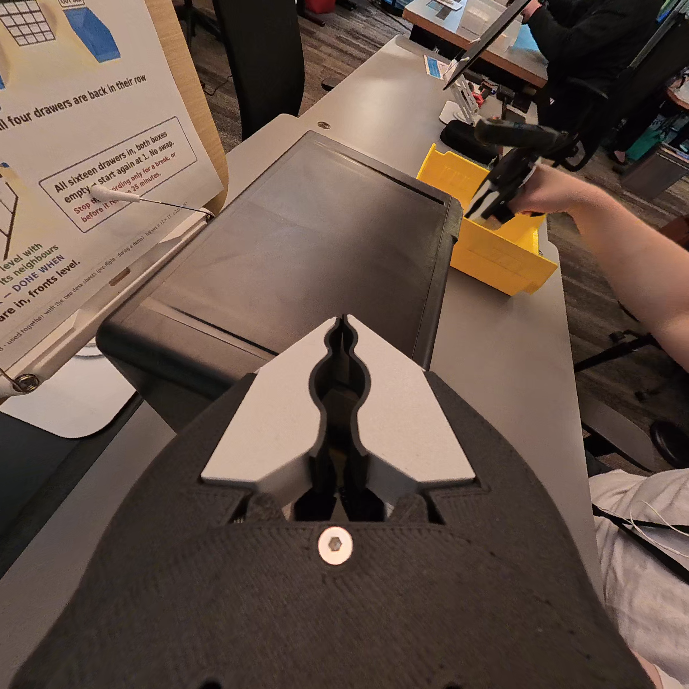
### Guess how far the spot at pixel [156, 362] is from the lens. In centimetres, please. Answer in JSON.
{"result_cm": 13.4}

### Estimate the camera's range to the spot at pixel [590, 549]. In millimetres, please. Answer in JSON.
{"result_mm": 363}

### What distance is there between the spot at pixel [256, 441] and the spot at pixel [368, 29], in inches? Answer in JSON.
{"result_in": 206.5}

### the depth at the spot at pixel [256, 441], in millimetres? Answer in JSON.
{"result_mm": 73}

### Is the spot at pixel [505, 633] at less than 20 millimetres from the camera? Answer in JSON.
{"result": false}

